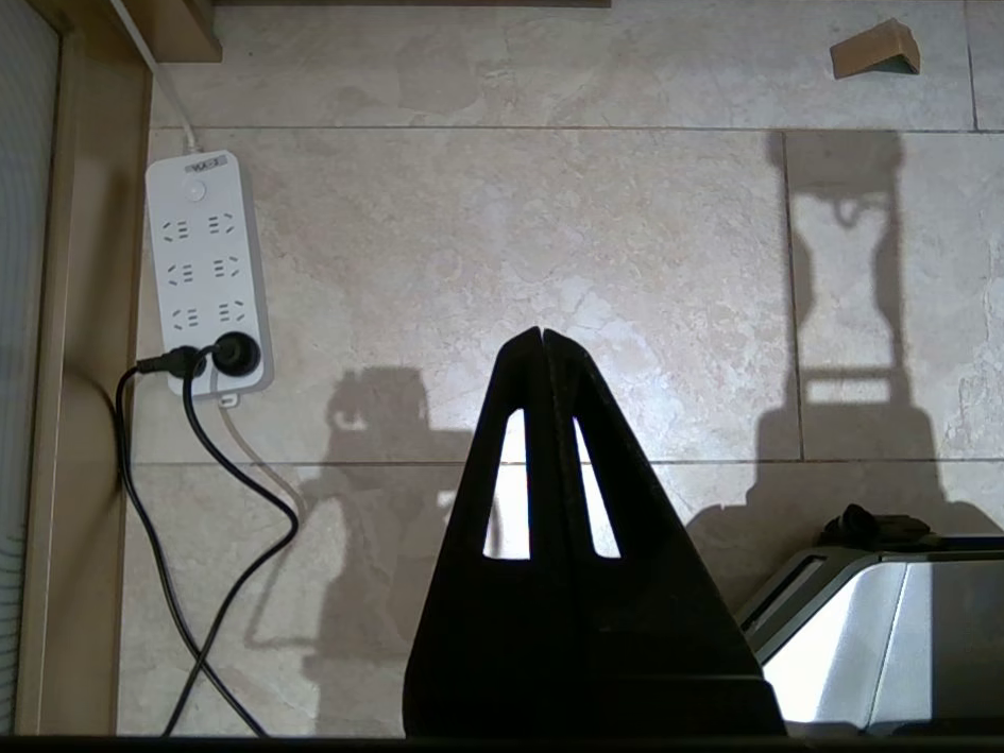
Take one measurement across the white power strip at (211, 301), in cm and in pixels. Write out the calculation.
True size ≈ 22.8 cm
Opposite edges: (194, 156), (223, 397)
Size in the image = √((223 - 194)² + (397 - 156)²) = 243 px
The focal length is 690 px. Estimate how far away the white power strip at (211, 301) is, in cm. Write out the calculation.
Distance from the camera = focal length × true size / size in the image = 690 × 22.8 / 243 = 64.7 cm
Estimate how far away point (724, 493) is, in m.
0.652
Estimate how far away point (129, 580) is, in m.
0.635
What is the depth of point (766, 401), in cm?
66.1
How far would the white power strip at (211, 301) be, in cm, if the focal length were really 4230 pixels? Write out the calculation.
Distance from the camera = focal length × true size / size in the image = 4230 × 22.8 / 243 = 396.9 cm
